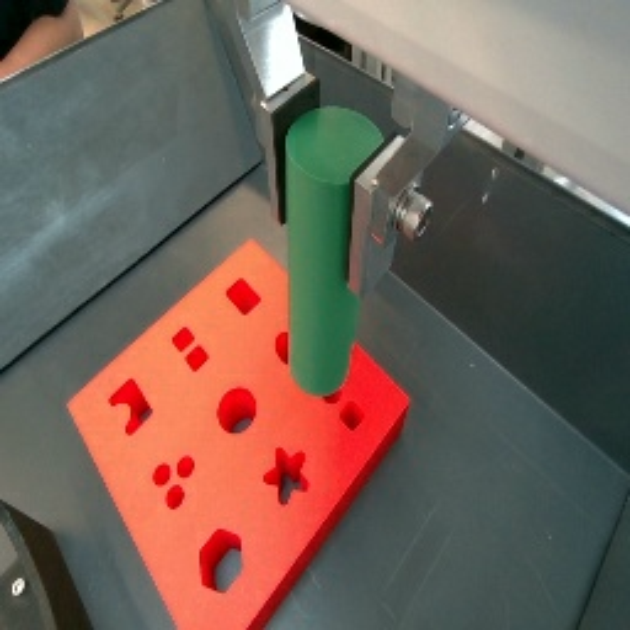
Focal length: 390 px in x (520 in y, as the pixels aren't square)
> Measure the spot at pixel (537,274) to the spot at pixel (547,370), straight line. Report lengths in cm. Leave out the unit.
7.7
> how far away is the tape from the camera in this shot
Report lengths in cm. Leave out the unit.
Not found
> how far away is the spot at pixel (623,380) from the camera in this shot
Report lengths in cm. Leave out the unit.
33.3
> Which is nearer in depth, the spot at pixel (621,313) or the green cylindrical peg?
green cylindrical peg
